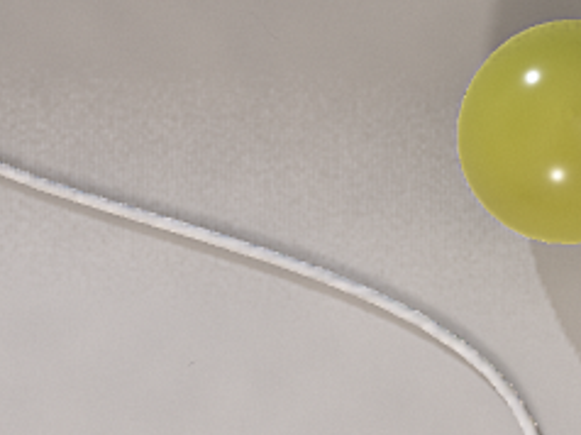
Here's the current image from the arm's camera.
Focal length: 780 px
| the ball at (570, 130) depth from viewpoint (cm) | 20.0 |
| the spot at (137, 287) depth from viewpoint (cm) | 31.5 |
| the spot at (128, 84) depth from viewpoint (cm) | 32.1 |
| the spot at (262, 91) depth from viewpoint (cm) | 30.3 |
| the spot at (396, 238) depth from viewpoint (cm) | 28.2 |
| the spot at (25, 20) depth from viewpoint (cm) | 33.8 |
